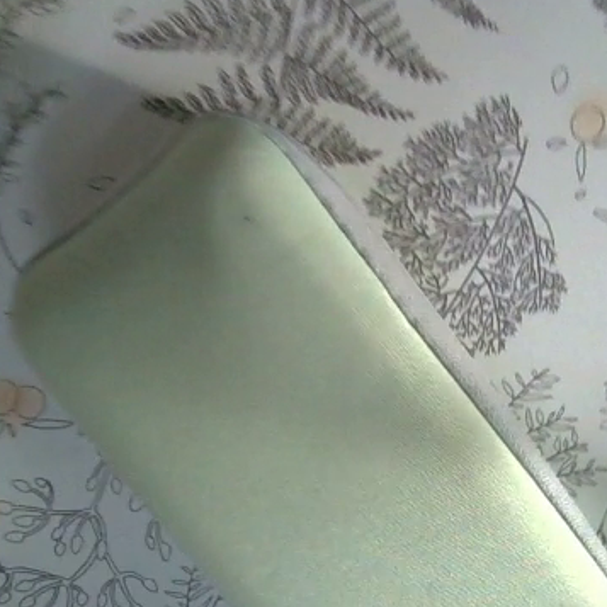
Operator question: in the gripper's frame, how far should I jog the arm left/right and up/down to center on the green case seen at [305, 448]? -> 0.2 cm left, 2.5 cm down.
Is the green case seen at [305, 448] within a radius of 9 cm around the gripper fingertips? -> Yes.
